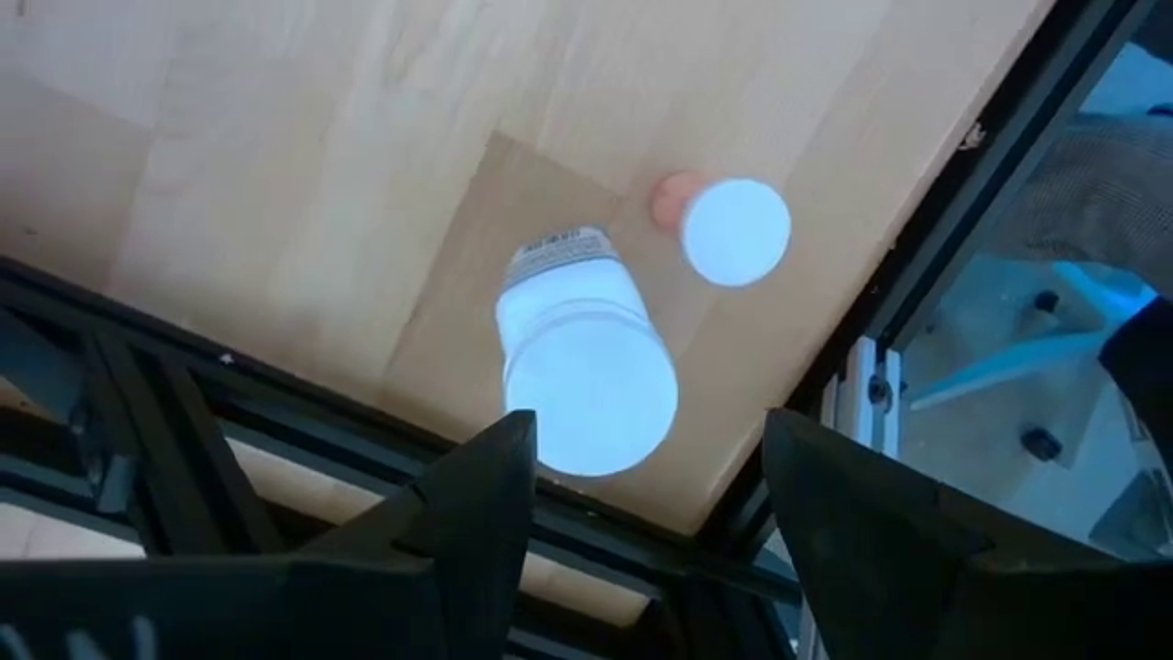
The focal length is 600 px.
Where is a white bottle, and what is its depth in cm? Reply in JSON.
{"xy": [589, 360], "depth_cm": 12.8}
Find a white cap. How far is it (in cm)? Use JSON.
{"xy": [735, 226], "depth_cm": 14.2}
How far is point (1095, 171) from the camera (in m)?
0.204
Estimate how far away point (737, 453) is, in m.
0.237
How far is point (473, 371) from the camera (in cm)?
21.7
